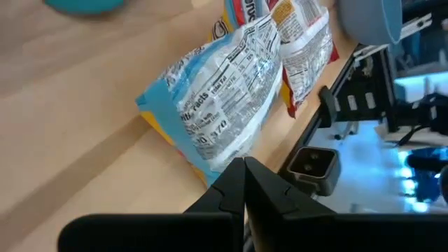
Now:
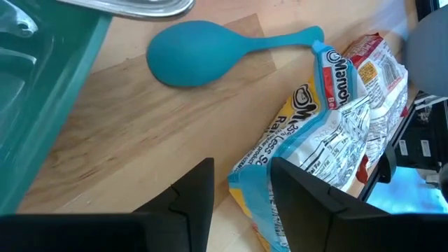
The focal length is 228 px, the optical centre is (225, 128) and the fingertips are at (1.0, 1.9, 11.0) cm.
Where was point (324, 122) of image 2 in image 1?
[229, 41]
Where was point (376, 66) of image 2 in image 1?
[293, 3]
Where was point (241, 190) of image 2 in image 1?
[152, 111]
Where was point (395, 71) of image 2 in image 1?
[315, 10]
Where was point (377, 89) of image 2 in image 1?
[296, 25]
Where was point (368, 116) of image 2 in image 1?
[277, 40]
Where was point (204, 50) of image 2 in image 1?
out of view
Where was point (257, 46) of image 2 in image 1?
out of view
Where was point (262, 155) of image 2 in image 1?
[170, 76]
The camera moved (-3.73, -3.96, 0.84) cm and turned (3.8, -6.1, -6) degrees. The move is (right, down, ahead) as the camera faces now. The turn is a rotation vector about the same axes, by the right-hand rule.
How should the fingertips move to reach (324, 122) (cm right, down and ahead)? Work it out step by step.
In image 1: (229, 41)
Lens distortion: small
With the camera's turn undone = (229, 41) rotated by (-3.8, 6.1, 6) degrees = (261, 59)
Disparity in x = 261 - 324 = -63 px
Pixels from centre = 261 - 225 = 36 px
Depth = (focal length * move right - pixels from centre * move ahead) / disparity = (228 * (-3.73) - 36 * 0.84) / (-63) = (-850.44 - 30.24) / (-63) = -880.68 / (-63) = 14.0 cm
Right of the camera = (x - centre x) * depth / focal length = (324 - 225) * 14.0 / 228 = 6.1 cm
Down from the camera = (y - centre y) * depth / focal length = (122 - 128) * 14.0 / 228 = -0.4 cm
From the fingertips = (right, down, depth) - fingertips = (6.1, -0.4, 14.0) - (1.0, 1.9, 11.0) = (5.1, -2.3, 3.0) cm
Between the fingers? no
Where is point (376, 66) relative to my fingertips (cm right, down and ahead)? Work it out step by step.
In image 1: (293, 3)
Lens distortion: small
With the camera's turn undone = (293, 3) rotated by (-3.8, 6.1, 6) degrees = (330, 26)
Disparity in x = 330 - 376 = -46 px
Pixels from centre = 330 - 225 = 105 px
Depth = (focal length * move right - pixels from centre * move ahead) / disparity = (228 * (-3.73) - 105 * 0.84) / (-46) = (-850.44 - 88.2) / (-46) = -938.64 / (-46) = 20.4 cm
Right of the camera ~ 13.7 cm
Down from the camera ~ -5.6 cm
From the fingertips = (right, down, depth) - fingertips = (13.7, -5.6, 20.4) - (1.0, 1.9, 11.0) = (12.7, -7.5, 9.4) cm
Between the fingers? no
